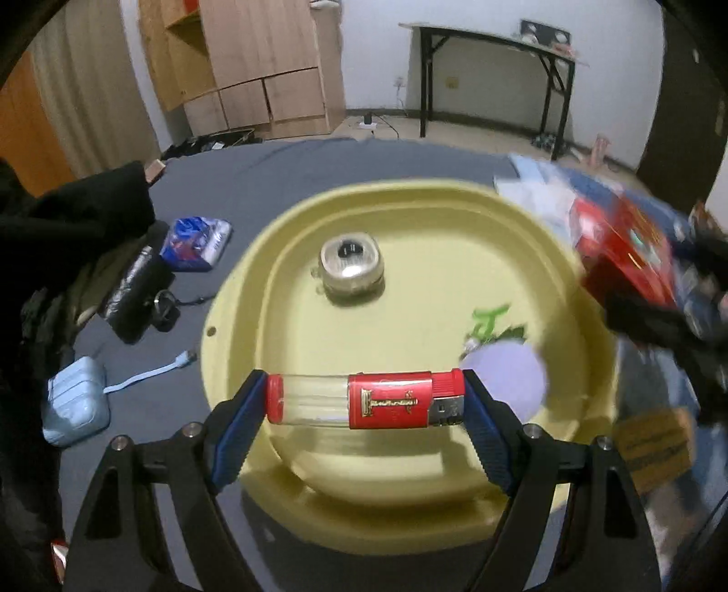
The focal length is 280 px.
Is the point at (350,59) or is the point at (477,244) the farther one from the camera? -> The point at (350,59).
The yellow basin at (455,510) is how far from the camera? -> Approximately 10.7 cm.
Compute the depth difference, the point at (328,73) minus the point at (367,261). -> Approximately 110.2 cm.
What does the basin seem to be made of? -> The basin seems to be made of plastic.
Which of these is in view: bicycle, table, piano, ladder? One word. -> Table
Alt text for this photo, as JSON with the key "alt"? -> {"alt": "A gripper holding a red and clear lighter above a round yellow basin in a room"}
